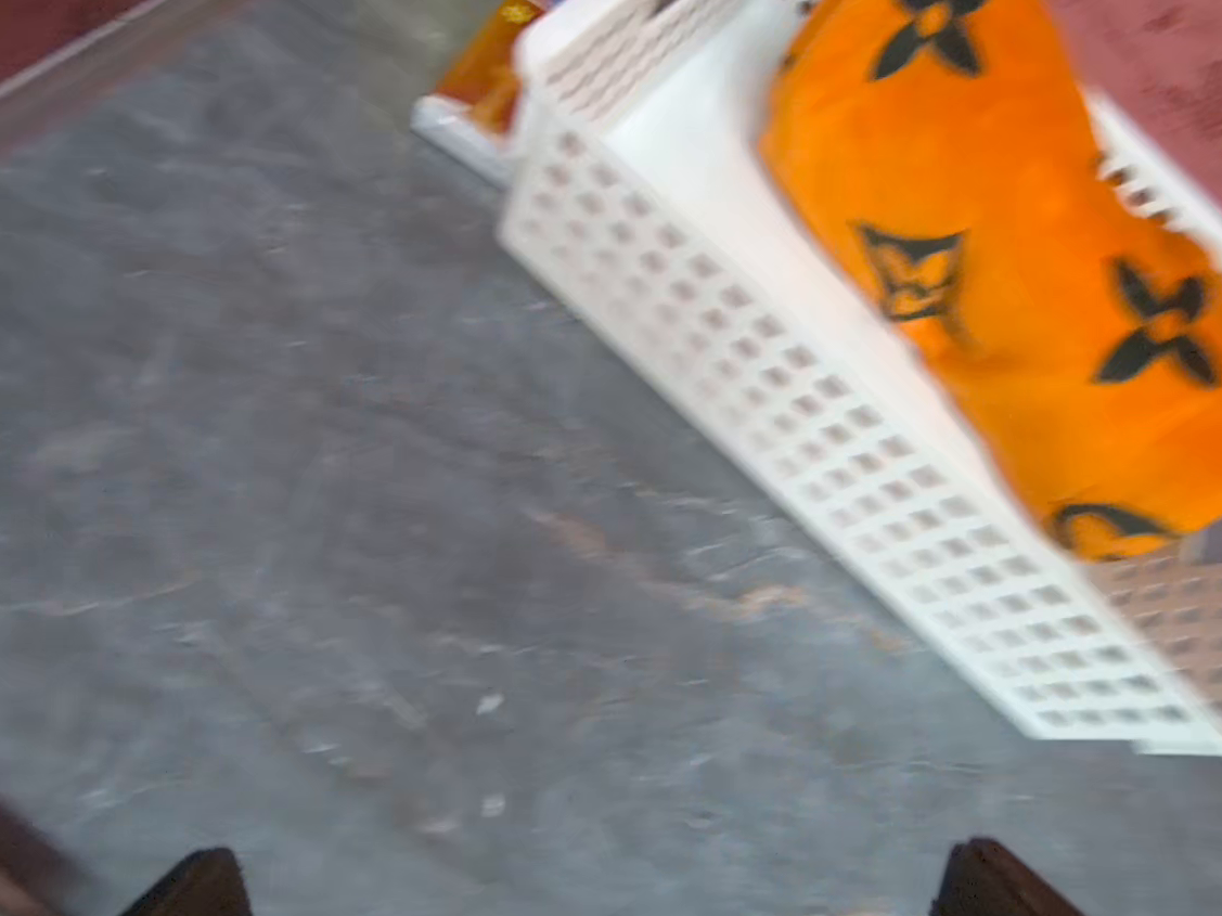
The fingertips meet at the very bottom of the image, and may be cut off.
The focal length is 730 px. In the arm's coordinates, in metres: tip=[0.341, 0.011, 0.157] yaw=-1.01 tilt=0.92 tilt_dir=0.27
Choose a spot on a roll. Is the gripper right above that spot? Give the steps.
Roll: at (1025, 214)
Where the gripper would land: (420, 829)
Offset right in the picture ~ 0.197 m
Offset up in the picture ~ 0.203 m
Picture right, in the arm's axes = (cos(yaw), sin(yaw)) = (cos(-1.01), sin(-1.01)) = (0.532, -0.847)
Picture up, in the arm's axes = (-sin(yaw), cos(yaw)) = (0.847, 0.532)
Move = offset right * picture right + offset up * picture up = 0.197 * (0.532, -0.847) + 0.203 * (0.847, 0.532) = (0.277, -0.059) m
New position = tip + move = (0.341, 0.011) + (0.277, -0.059) = (0.618, -0.048) m
Distance to move = sqrt(0.277**2 + (-0.059)**2) = 0.283 m
Lined up (within 0.02 m)? 0.283 >= 0.02, so no
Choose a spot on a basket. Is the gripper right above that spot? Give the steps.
Basket: at (743, 360)
Where the gripper would land: (420, 829)
Offset right in the picture ~ 0.096 m
Offset up in the picture ~ 0.147 m
Picture right, in the arm's axes = (cos(yaw), sin(yaw)) = (cos(-1.01), sin(-1.01)) = (0.532, -0.847)
Picture up, in the arm's axes = (-sin(yaw), cos(yaw)) = (0.847, 0.532)
Move = offset right * picture right + offset up * picture up = 0.096 * (0.532, -0.847) + 0.147 * (0.847, 0.532) = (0.176, -0.003) m
New position = tip + move = (0.341, 0.011) + (0.176, -0.003) = (0.517, 0.008) m
Distance to move = sqrt(0.176**2 + (-0.003)**2) = 0.176 m
Lined up (within 0.02 m)? 0.176 >= 0.02, so no
